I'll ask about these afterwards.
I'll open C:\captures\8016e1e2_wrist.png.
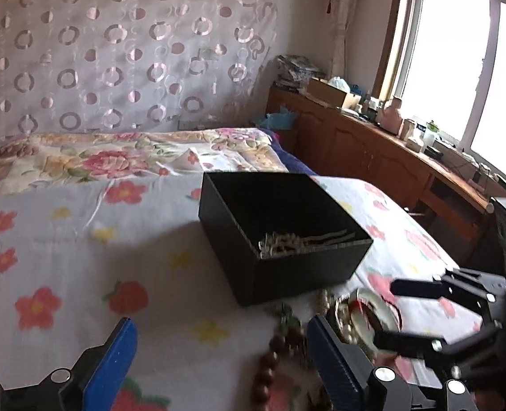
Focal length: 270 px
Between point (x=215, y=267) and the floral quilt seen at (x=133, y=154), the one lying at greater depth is the floral quilt seen at (x=133, y=154).
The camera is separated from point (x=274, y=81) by 2192 mm.
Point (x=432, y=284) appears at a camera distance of 203 mm.
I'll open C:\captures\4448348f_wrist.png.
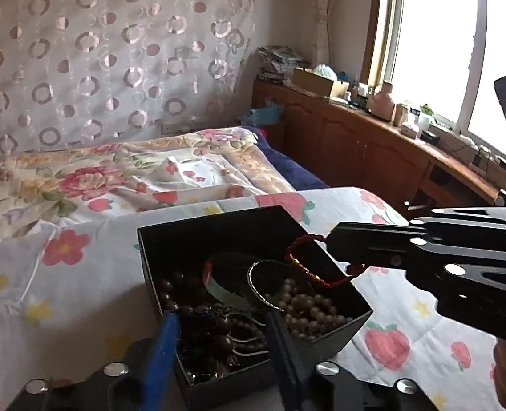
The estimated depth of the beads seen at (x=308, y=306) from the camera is 187 mm.
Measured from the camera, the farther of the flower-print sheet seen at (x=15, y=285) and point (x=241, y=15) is point (x=241, y=15).
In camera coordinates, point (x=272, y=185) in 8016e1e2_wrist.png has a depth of 309 mm.
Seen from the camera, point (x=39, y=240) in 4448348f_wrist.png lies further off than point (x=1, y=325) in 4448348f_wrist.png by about 93 mm.
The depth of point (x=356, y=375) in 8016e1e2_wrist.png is 69 mm.
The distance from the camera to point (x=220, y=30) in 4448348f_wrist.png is 1702 mm.
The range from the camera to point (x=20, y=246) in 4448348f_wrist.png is 217 mm.
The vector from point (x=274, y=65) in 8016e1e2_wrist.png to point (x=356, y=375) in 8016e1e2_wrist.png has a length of 2373 mm.
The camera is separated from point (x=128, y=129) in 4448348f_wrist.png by 1780 mm.
